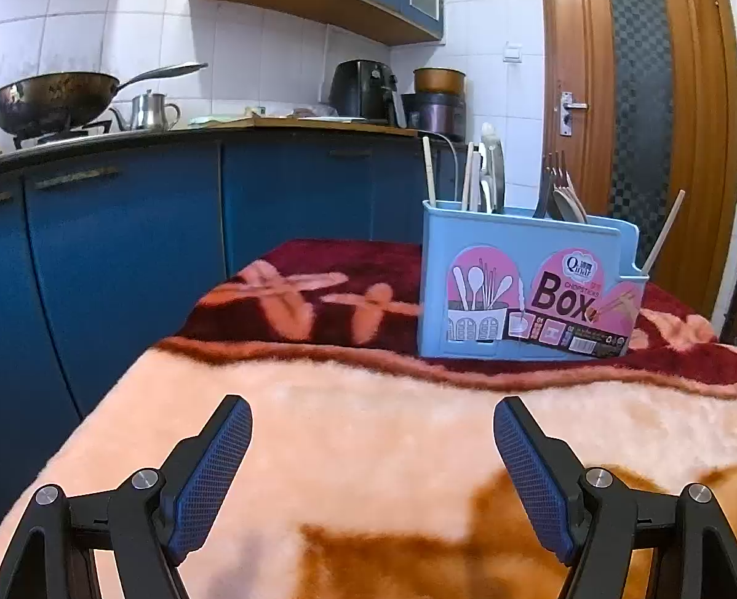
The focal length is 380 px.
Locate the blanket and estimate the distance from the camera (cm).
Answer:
(384, 431), 19.5 cm

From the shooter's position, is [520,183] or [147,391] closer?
[147,391]

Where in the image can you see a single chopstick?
(662,234)

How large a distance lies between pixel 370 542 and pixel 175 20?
4.407 feet

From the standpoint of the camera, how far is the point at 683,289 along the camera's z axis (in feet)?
3.71

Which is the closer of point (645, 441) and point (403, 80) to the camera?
point (645, 441)

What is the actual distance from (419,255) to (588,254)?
11.57 inches

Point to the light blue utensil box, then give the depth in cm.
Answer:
(529, 286), 24.8 cm

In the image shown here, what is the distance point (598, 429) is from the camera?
0.613 feet

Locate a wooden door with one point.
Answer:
(642,111)

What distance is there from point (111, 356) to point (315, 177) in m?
0.59

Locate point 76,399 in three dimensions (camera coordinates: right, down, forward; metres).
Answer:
(-0.524, 0.178, 0.516)

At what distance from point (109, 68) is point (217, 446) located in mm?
1187

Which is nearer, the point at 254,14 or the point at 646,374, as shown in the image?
the point at 646,374

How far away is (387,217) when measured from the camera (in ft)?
3.69

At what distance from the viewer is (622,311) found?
25.4 cm

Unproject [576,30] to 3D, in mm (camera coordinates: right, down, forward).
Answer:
(802, -1049, 1038)

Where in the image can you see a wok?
[53,100]

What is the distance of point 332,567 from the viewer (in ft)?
0.39

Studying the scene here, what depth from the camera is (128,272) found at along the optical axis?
1.851 ft

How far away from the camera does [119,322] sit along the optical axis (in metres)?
0.57

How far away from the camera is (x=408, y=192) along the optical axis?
3.882ft
